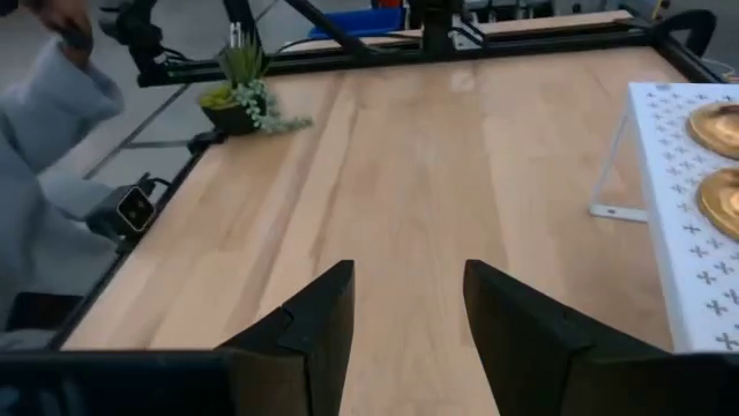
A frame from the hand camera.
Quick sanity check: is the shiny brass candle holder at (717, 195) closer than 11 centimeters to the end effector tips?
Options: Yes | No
No

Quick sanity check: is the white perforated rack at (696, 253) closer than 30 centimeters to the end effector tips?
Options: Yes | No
Yes

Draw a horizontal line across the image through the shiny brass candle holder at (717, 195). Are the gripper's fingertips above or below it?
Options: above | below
below

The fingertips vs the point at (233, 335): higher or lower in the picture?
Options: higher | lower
higher

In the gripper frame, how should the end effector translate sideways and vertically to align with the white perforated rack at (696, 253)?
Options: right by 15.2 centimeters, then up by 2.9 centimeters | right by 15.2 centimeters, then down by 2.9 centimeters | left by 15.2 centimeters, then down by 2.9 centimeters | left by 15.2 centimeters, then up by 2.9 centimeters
right by 15.2 centimeters, then down by 2.9 centimeters

